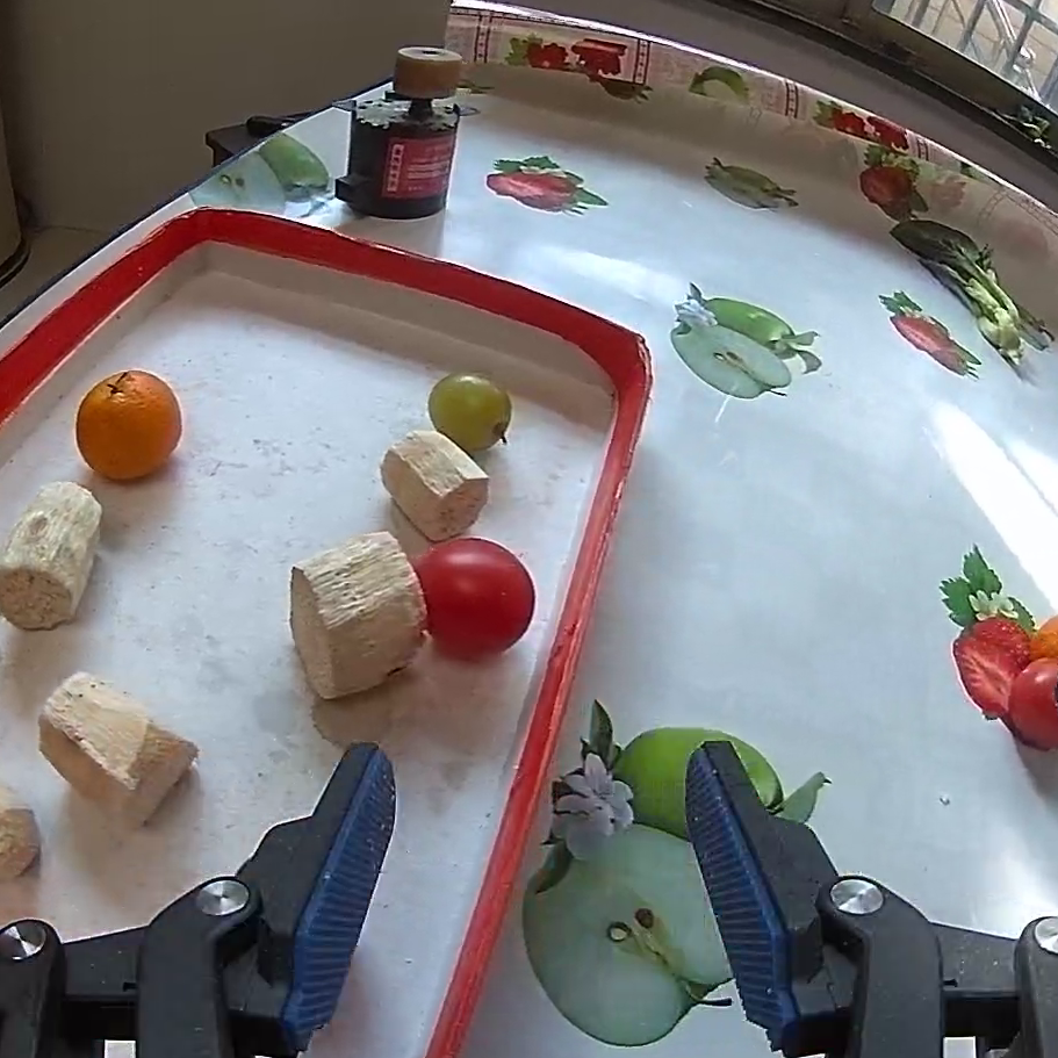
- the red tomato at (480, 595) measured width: 0.028 m
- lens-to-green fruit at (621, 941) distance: 0.159 m
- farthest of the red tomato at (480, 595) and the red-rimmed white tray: the red-rimmed white tray
